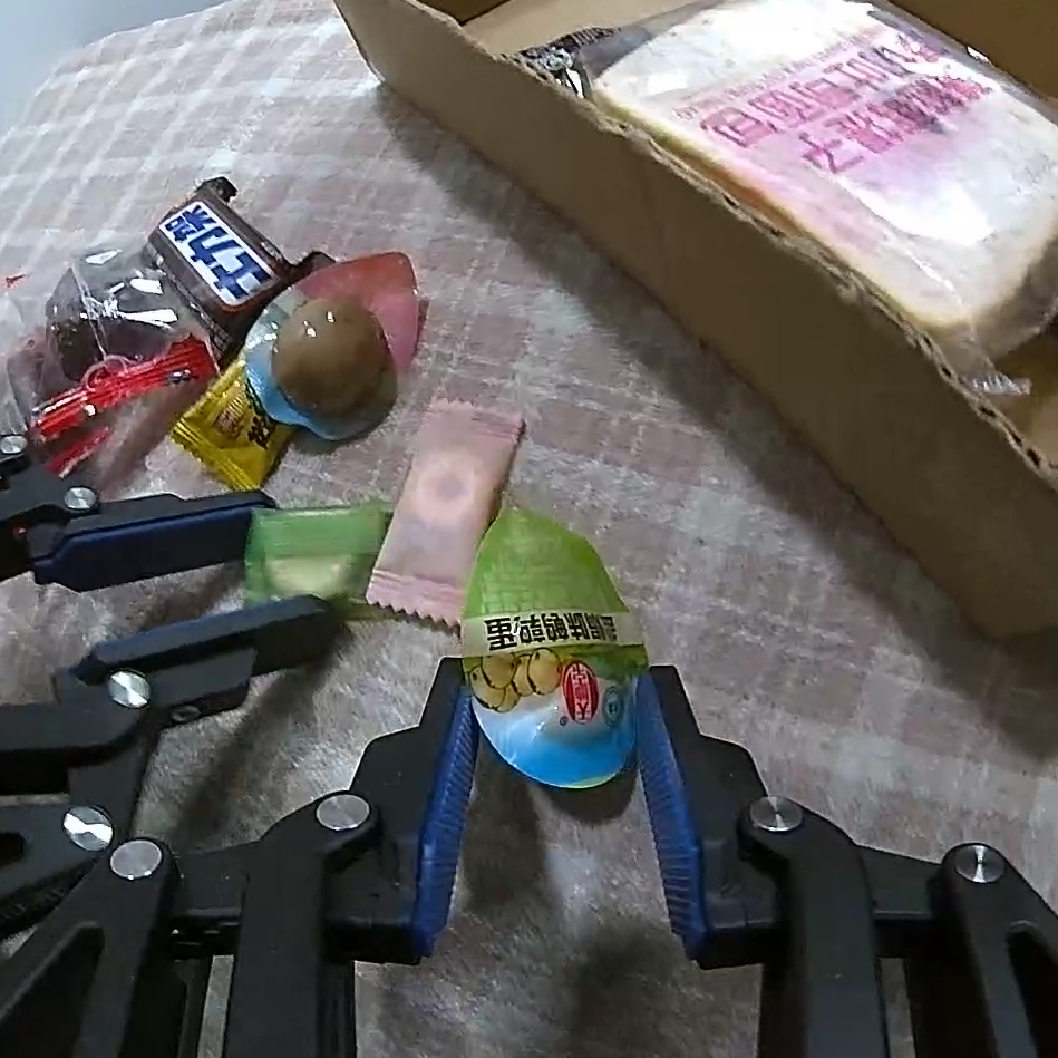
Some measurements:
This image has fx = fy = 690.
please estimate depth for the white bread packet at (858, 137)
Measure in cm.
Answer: ~10.7 centimetres
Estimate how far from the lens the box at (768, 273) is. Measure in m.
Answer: ~0.092 metres
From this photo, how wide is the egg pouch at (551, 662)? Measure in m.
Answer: ~0.034 metres
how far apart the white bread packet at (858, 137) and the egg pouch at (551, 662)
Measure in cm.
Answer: ~11.2 centimetres
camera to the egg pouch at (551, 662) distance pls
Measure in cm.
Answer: ~10.9 centimetres
